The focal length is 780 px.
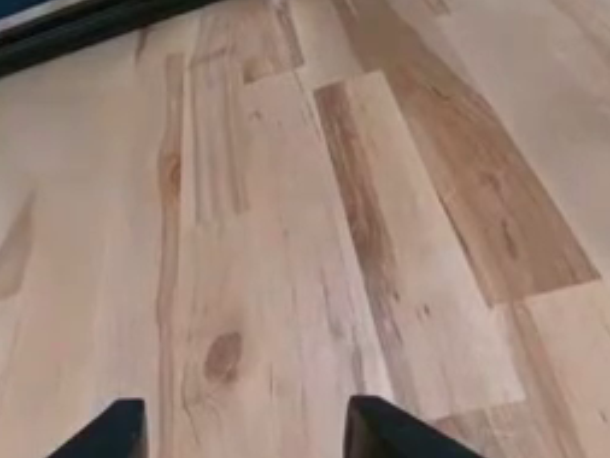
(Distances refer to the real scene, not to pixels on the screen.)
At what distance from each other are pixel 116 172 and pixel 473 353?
10.93 inches

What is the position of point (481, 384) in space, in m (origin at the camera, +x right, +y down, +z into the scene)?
(0.063, 0.057, 0.295)

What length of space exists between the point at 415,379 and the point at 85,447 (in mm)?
232

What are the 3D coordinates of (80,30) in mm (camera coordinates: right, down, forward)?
(-203, -179, 697)

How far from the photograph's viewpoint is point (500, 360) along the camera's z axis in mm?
302

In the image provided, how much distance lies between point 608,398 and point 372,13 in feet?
1.23

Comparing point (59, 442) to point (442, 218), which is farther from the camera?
point (442, 218)

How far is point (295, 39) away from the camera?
0.58 metres

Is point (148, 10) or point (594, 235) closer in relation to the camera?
point (594, 235)

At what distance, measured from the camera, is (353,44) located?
550 mm

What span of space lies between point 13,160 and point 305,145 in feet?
0.76

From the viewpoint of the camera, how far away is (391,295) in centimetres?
34.5

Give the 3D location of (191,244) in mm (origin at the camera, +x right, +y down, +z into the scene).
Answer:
(-61, 8, 413)

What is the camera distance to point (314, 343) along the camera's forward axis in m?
0.33

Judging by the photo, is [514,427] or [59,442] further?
[59,442]

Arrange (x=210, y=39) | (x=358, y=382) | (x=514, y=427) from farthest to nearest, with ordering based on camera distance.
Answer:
1. (x=210, y=39)
2. (x=358, y=382)
3. (x=514, y=427)

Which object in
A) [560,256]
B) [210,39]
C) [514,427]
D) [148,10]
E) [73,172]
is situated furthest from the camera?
[148,10]

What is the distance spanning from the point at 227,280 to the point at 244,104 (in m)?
0.18

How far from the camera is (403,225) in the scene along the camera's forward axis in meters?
0.38

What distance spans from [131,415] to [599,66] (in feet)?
1.34

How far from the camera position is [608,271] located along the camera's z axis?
327 millimetres

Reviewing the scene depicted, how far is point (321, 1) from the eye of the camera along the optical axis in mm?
629

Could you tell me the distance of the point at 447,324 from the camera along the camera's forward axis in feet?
1.06
